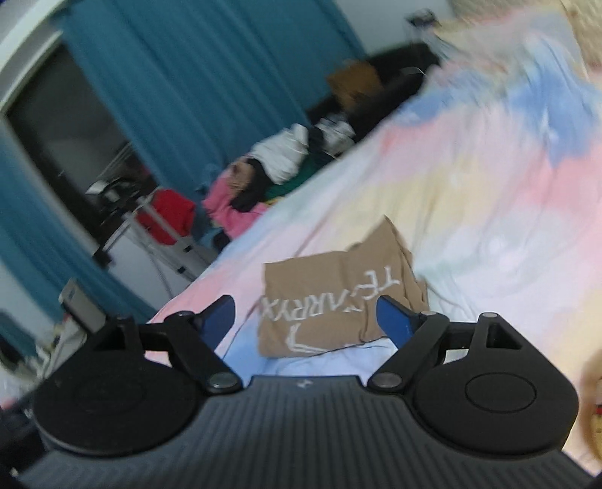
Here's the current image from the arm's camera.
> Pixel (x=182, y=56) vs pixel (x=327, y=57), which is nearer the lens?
pixel (x=182, y=56)
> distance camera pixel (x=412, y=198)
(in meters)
0.52
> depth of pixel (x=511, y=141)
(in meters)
0.41
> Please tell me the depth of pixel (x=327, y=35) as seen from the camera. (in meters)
1.56
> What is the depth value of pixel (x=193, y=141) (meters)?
1.52
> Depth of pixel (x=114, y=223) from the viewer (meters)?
1.63
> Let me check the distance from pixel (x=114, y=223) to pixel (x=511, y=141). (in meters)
2.12
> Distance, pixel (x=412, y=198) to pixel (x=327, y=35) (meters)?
1.66
